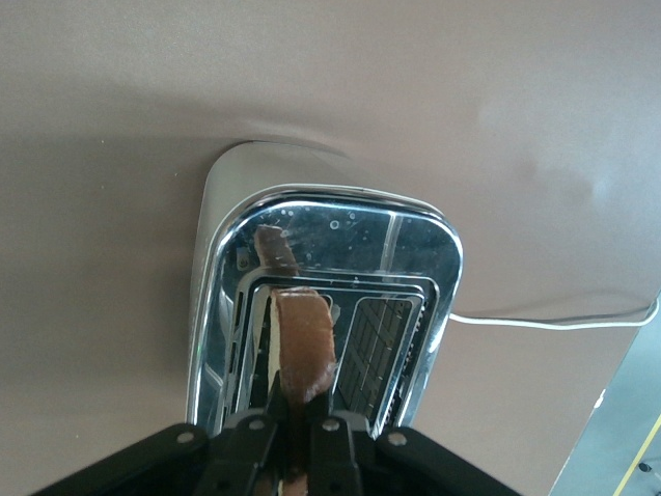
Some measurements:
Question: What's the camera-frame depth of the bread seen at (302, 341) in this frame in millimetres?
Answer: About 133mm

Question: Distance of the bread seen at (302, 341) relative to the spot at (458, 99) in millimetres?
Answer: About 346mm

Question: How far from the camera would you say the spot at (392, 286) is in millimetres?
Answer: About 231mm

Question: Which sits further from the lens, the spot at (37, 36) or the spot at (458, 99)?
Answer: The spot at (458, 99)

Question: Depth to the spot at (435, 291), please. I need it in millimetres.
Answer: About 242mm

